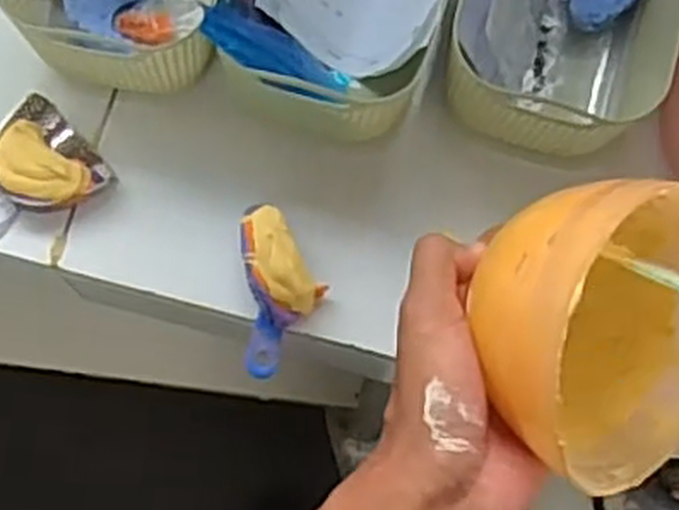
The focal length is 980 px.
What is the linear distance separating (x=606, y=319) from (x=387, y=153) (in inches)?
6.89

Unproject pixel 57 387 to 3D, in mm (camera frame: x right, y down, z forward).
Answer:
(-409, 191, 1429)

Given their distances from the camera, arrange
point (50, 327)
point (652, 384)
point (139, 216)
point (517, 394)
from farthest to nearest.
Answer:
point (50, 327)
point (139, 216)
point (652, 384)
point (517, 394)

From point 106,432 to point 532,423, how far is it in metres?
1.170

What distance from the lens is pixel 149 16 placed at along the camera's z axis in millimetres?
570

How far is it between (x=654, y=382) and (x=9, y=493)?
117.1cm

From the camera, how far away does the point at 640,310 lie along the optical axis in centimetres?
44.0

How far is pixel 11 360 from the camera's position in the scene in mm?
1397

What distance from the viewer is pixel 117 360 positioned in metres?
1.443

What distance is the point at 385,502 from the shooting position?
1.193 feet

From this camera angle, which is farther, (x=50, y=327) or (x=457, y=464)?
(x=50, y=327)

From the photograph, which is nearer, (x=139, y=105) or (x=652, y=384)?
(x=652, y=384)

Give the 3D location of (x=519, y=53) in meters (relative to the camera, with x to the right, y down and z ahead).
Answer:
(0.106, -0.119, 0.575)

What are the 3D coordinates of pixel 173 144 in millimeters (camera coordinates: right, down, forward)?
(-97, -65, 569)

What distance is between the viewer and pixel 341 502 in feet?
1.210

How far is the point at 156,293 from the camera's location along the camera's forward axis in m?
0.558

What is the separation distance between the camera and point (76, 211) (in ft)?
1.827

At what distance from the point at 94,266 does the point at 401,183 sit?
18.2 centimetres

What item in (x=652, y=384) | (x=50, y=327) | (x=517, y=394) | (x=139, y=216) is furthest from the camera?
(x=50, y=327)

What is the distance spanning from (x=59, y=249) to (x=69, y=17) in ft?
0.435

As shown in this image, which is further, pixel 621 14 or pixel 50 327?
pixel 50 327

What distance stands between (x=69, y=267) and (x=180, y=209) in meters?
0.070

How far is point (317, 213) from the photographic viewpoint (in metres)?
0.569
